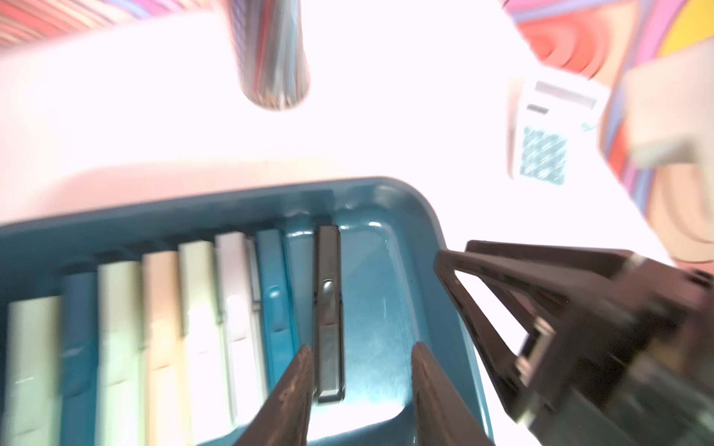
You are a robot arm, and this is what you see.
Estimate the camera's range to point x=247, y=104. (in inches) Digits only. 11.1
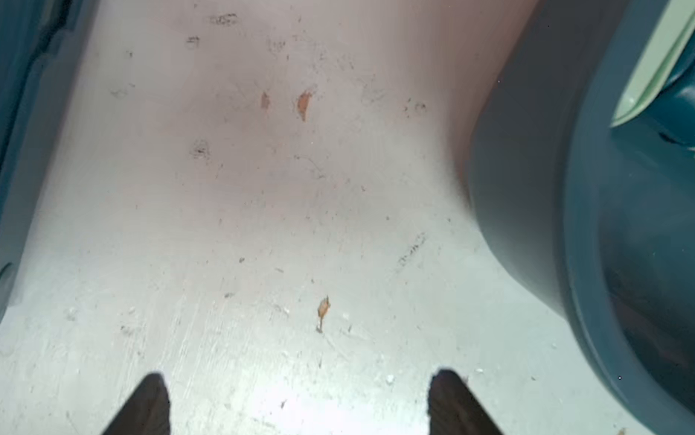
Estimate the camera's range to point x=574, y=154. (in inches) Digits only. 3.8
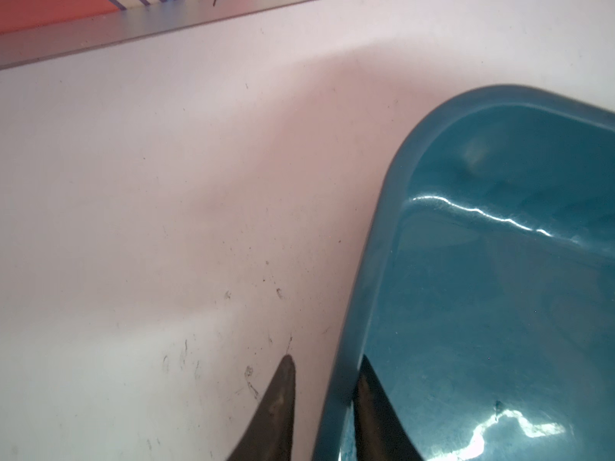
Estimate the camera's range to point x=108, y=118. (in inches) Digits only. 6.1
